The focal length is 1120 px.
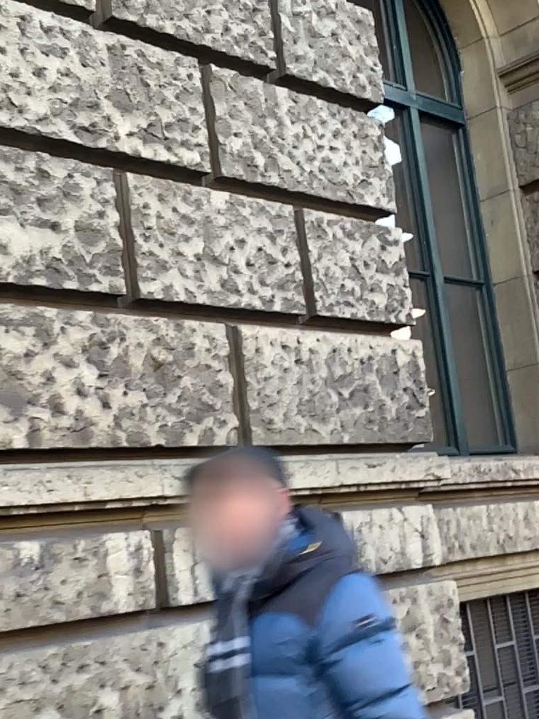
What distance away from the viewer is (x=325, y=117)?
4753mm

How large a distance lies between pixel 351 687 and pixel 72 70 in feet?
7.70

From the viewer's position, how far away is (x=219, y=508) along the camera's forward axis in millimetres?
2416

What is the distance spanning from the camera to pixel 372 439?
14.8 ft

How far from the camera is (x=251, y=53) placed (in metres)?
4.44

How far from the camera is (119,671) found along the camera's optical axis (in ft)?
10.9

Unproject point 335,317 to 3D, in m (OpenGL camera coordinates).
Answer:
(0.27, 0.17, -4.48)

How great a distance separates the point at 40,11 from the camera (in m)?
3.68

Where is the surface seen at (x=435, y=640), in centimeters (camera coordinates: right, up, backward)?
(66, -111, -446)

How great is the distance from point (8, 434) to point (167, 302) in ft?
2.65

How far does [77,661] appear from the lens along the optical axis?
3268mm

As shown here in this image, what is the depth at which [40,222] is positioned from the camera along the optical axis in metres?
3.51

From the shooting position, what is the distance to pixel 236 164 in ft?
13.9

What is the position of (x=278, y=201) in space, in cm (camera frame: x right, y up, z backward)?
(3, 62, -438)
